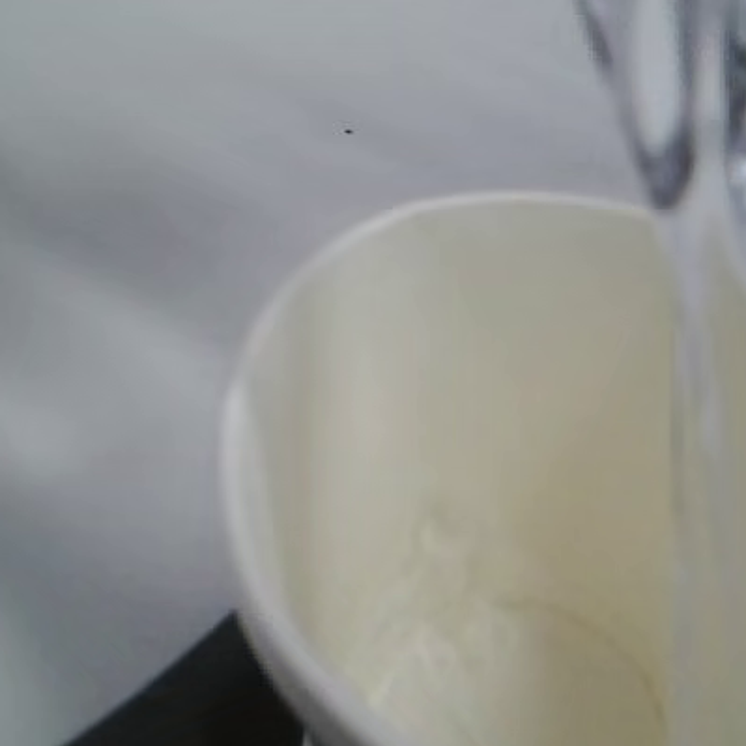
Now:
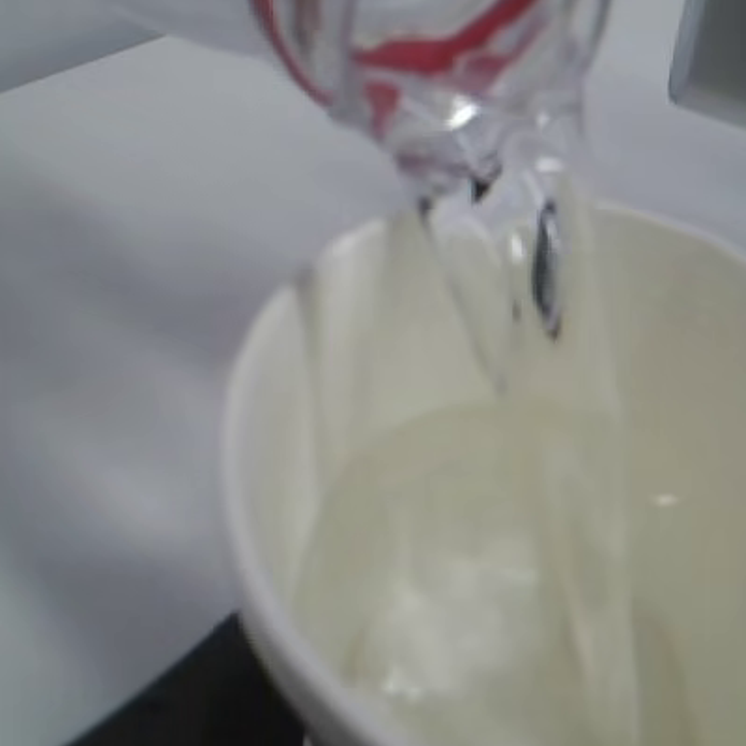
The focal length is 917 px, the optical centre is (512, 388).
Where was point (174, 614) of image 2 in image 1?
[53, 508]
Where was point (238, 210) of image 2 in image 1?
[151, 97]
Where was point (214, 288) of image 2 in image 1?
[119, 174]
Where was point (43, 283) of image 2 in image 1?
out of view
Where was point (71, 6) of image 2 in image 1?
out of view
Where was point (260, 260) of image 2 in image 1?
[173, 149]
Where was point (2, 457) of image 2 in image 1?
out of view
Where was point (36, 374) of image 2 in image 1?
out of view
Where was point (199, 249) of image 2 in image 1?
[104, 134]
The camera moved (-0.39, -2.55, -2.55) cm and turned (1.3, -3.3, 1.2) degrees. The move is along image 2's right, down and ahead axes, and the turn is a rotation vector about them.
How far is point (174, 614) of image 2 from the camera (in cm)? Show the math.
Match in image 1: (53, 508)
Lens distortion: small
Without the rotation = (53, 508) rotated by (-1.3, 3.3, -1.2) degrees = (119, 535)
Parallax in y = 535 - 614 = -79 px
Pixels from centre = 535 - 388 = 147 px
Depth = (focal length * move down - pixels from centre * move ahead) / parallax = (917 * (-2.55) - 147 * (-2.55)) / (-79) = (-2338.35 - (-374.85)) / (-79) = -1963.5 / (-79) = 24.9 cm
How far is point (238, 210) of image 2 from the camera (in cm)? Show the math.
Match in image 1: (151, 97)
Lens distortion: small
Without the rotation = (151, 97) rotated by (-1.3, 3.3, -1.2) degrees = (207, 132)
Parallax in y = 132 - 210 = -78 px
Pixels from centre = 132 - 388 = -256 px
Depth = (focal length * move down - pixels from centre * move ahead) / parallax = (917 * (-2.55) - (-256) * (-2.55)) / (-78) = (-2338.35 - 652.8) / (-78) = -2991.15 / (-78) = 38.3 cm
